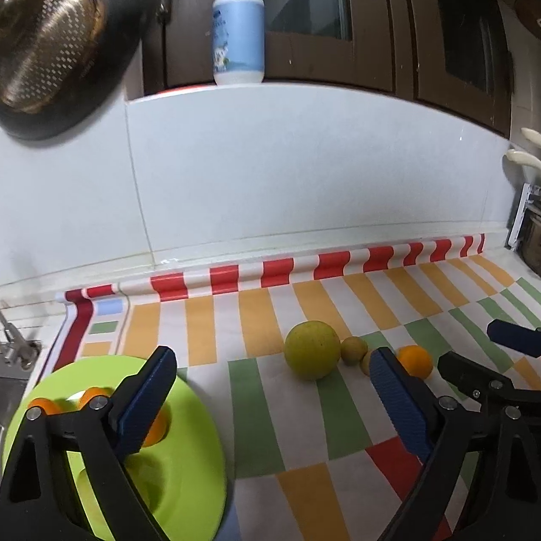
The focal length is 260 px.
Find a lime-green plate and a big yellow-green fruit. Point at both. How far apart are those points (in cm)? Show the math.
Lime-green plate: pixel (182, 472), depth ≈ 13.6 cm
Big yellow-green fruit: pixel (312, 344), depth ≈ 20.3 cm
Gap across the image ≈ 12.5 cm
Depth gap = 20.3 − 13.6 = 6.7 cm
Distance = √(gap across the image² + depth gap²) = √(12.5² + 6.7²) = 14.2 cm
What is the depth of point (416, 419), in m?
0.07
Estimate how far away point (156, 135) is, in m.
0.23
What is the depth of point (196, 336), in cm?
26.5
